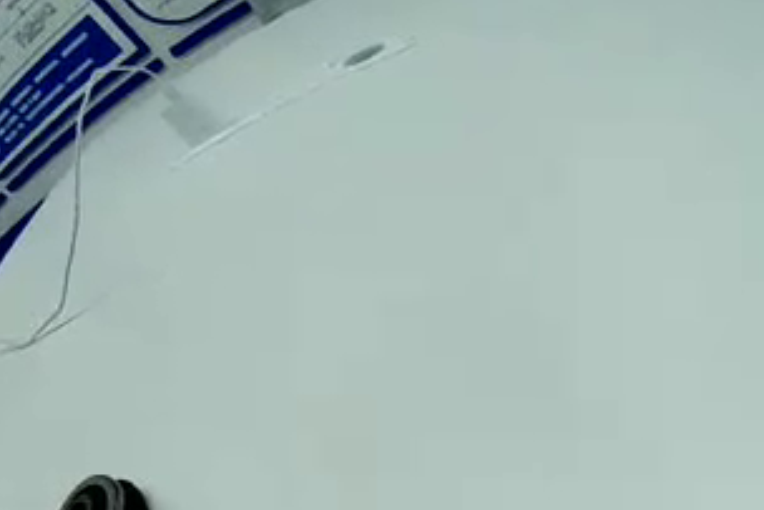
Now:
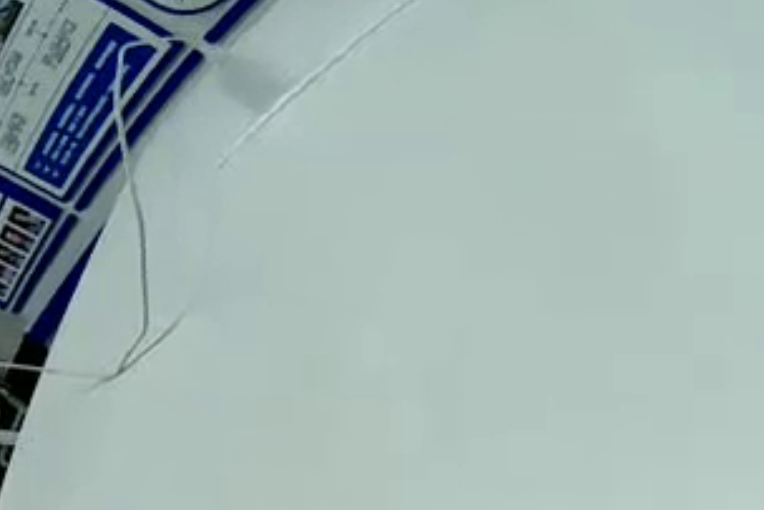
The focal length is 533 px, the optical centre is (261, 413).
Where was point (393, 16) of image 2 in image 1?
[323, 84]
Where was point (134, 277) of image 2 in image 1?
[61, 258]
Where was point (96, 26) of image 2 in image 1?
[73, 15]
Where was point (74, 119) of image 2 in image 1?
[27, 100]
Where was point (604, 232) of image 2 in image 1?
[391, 276]
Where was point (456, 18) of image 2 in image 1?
[365, 100]
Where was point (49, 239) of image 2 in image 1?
out of view
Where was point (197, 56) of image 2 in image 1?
[157, 66]
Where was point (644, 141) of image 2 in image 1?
[443, 219]
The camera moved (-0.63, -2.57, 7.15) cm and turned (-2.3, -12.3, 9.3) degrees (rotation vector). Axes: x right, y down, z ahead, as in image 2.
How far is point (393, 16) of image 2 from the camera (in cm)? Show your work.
Same point in image 1: (323, 84)
Lens distortion: too large to triangulate
Estimated depth ≈ 29.2 cm
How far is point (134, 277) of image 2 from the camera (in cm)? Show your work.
Same point in image 1: (61, 258)
Lens distortion: too large to triangulate
Estimated depth ≈ 49.8 cm
